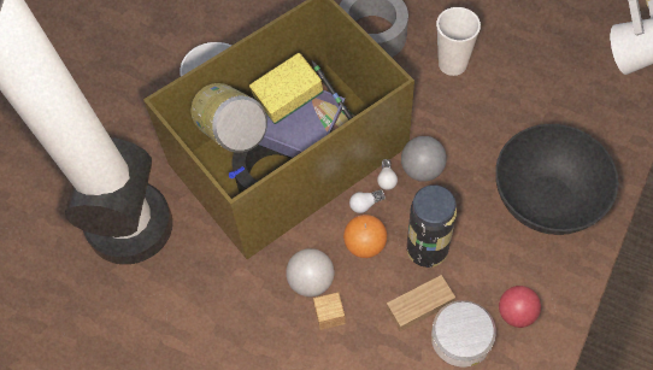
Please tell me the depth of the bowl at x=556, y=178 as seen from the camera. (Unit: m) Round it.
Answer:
about 1.3 m
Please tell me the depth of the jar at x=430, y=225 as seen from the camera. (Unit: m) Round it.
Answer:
about 1.1 m
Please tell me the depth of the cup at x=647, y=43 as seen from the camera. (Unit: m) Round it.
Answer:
about 1.1 m
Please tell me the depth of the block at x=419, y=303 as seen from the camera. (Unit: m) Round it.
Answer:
about 1.2 m
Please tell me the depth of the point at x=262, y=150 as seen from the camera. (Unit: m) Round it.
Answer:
about 1.3 m
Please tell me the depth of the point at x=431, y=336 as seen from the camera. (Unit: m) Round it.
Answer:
about 1.2 m
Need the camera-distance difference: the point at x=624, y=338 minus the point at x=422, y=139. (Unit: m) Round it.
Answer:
about 0.8 m
